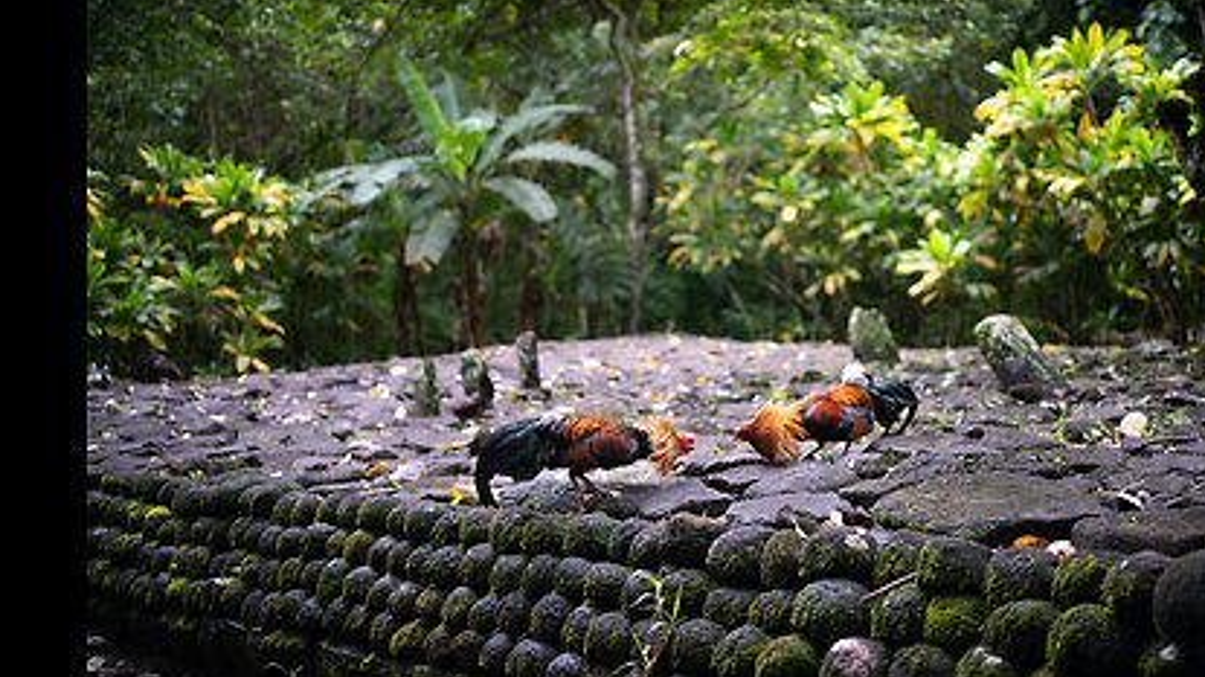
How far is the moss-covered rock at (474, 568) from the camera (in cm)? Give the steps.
Edges: (477, 543), (477, 588)
Actual size: about 11.5 cm
Size in the image = 588 - 543 = 45 px
Focal length: about 1160 px
Distance from the camera = focal length * actual size / size in the image = 1160 * 11.5 / 45 = 296.4 cm
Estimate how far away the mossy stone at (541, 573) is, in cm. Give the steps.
Edges: (543, 554), (532, 597)
Actual size: about 11.0 cm
Size in the image = sqrt((543 - 532)^2 + (597 - 554)^2) = 44 px
Distance from the camera = focal length * actual size / size in the image = 1160 * 11.0 / 44 = 290.0 cm
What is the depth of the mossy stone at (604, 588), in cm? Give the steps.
Edges: (615, 563), (601, 609)
Actual size: about 11.0 cm
Size in the image = sqrt((615 - 601)^2 + (609 - 563)^2) = 48 px
Distance from the camera = focal length * actual size / size in the image = 1160 * 11.0 / 48 = 265.8 cm
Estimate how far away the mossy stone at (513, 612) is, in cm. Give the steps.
Edges: (514, 590), (514, 636)
Actual size: about 11.0 cm
Size in the image = 636 - 590 = 46 px
Distance from the camera = focal length * actual size / size in the image = 1160 * 11.0 / 46 = 277.4 cm
